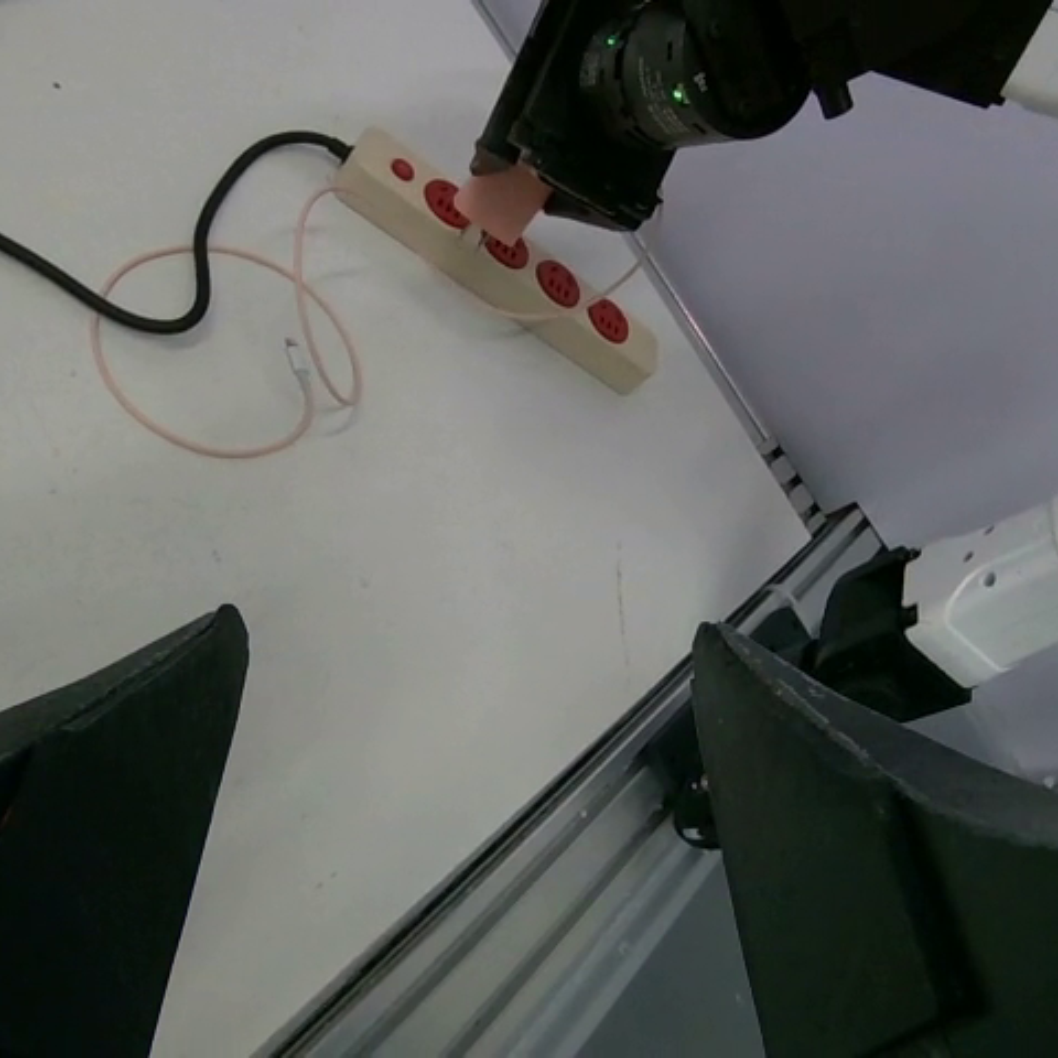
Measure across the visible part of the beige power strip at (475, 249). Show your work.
Physical size ≈ 24.3 cm
Edge pixels: (351, 157), (647, 376)
Apparent size = sqrt((647 - 351)^2 + (376 - 157)^2) = 368 px
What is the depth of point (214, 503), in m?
0.400
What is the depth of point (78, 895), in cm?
9.1
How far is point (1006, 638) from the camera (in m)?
0.409
